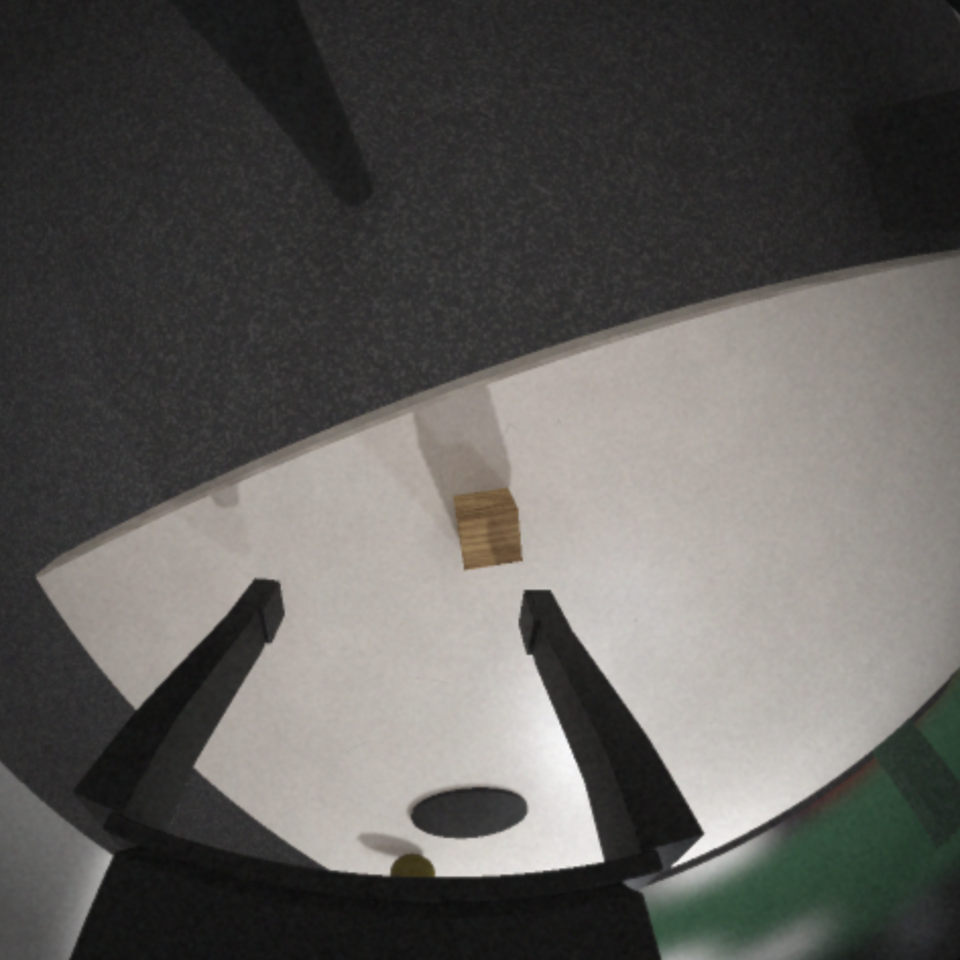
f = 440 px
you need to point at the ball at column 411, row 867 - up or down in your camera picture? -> down
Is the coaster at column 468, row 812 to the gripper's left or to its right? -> right
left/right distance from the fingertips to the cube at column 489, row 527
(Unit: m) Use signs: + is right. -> +0.035
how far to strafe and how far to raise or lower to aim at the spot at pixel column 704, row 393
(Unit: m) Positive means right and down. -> [+0.135, -0.088]
